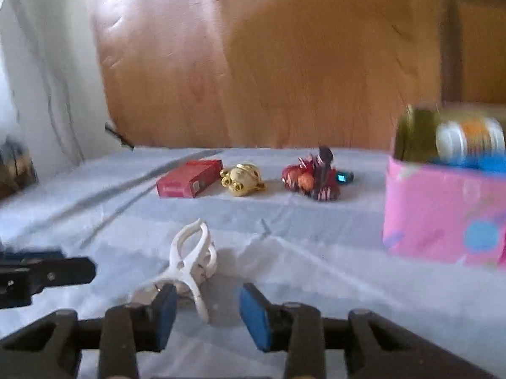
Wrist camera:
Do you know how wide the gold toy at pixel x=242, y=180 is?
A) 1.9 inches B) 8.7 inches C) 0.9 inches D) 4.1 inches
A
Which is nearest the camera out of the gold toy at pixel x=242, y=180 and the red figurine at pixel x=314, y=177?
A) the red figurine B) the gold toy
A
What's nearer the camera in this picture, the pink box at pixel x=457, y=215 or the red box at pixel x=189, y=177?
A) the red box B) the pink box
B
